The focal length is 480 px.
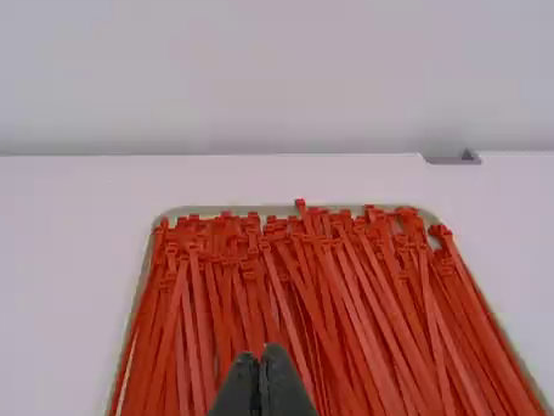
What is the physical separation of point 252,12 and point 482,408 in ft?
1.381

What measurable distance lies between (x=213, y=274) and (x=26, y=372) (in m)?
0.140

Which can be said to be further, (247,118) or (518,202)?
(247,118)

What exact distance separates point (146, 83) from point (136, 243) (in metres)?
0.214

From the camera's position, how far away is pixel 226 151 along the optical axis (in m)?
0.587

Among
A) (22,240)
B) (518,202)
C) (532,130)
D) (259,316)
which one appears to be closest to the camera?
(259,316)

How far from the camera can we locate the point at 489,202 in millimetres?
491

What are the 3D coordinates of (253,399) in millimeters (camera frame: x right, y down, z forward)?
(-4, 29, 71)

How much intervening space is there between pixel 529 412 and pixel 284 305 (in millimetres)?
161

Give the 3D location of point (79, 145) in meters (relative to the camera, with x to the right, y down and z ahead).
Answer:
(-0.241, -0.076, 0.567)

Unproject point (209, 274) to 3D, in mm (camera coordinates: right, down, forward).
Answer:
(-51, 50, 359)

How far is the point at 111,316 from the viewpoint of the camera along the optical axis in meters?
0.340

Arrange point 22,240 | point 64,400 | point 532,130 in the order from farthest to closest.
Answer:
point 532,130
point 22,240
point 64,400

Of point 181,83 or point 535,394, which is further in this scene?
point 181,83

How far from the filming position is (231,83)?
1.777 feet

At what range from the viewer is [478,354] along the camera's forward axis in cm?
31.6

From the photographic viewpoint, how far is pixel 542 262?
414 mm

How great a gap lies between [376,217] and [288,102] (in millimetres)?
196

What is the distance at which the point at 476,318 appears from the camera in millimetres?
341

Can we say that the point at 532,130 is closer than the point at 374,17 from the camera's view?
No

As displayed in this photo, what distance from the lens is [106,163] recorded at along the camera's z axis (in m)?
0.531

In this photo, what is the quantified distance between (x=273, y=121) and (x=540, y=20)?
0.315 m

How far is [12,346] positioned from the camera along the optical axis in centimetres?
31.6
